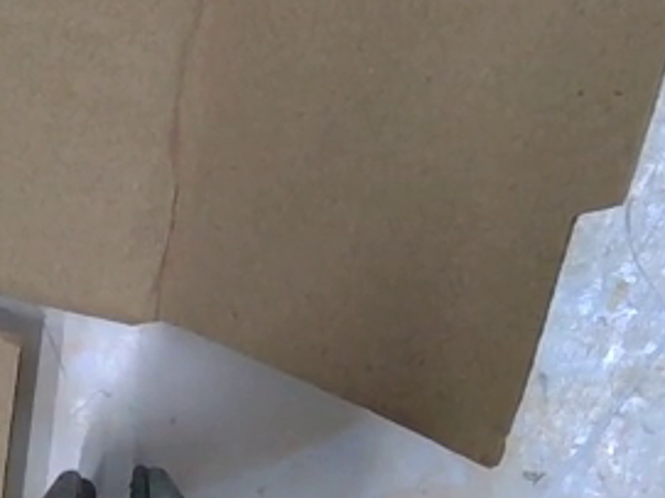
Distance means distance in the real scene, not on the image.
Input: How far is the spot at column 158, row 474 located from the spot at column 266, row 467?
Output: 16 mm
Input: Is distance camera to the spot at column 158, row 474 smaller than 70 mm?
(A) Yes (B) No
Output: B
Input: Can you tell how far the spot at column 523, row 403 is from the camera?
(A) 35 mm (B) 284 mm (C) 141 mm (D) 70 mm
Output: C
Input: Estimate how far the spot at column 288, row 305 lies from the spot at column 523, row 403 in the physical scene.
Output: 33 mm
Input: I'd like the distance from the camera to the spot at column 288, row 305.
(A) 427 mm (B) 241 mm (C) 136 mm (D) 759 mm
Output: C
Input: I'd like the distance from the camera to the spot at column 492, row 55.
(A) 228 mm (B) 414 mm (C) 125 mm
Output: C
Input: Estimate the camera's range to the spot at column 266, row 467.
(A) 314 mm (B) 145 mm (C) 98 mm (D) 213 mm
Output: B
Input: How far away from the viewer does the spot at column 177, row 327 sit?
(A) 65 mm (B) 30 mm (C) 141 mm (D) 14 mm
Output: C
